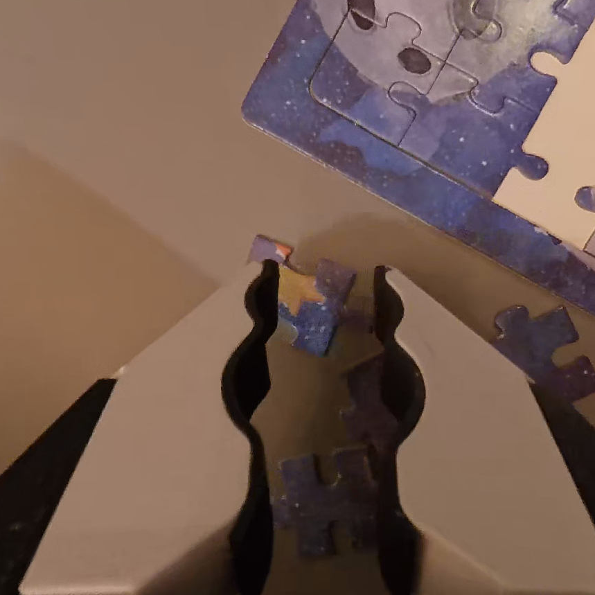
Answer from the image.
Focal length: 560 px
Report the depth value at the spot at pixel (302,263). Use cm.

about 16.6 centimeters

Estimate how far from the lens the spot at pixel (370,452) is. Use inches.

about 6.4 inches

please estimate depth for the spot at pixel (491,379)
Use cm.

about 9.4 centimeters

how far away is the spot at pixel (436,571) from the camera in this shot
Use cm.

about 6.7 centimeters

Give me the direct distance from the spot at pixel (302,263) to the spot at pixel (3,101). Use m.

about 0.101 meters

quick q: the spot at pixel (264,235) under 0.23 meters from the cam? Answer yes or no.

yes

